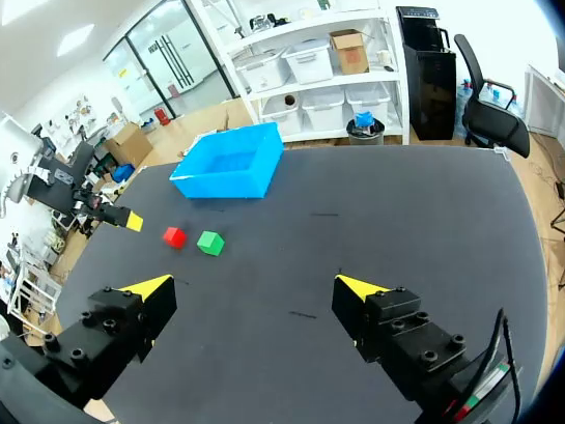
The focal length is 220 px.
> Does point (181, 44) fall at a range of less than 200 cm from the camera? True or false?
False
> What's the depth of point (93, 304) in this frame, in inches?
2.0 in
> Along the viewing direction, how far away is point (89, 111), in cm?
294.8 cm
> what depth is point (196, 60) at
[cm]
288.0 cm
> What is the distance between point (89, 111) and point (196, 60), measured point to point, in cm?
271.4 cm
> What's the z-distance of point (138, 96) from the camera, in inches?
139.9 in
